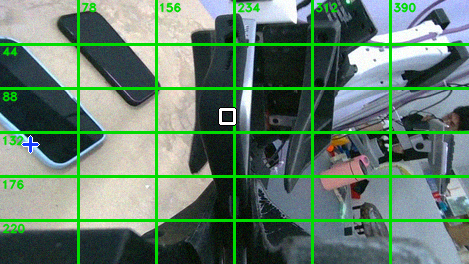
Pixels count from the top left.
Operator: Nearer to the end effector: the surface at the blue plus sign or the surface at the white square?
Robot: surface at the white square
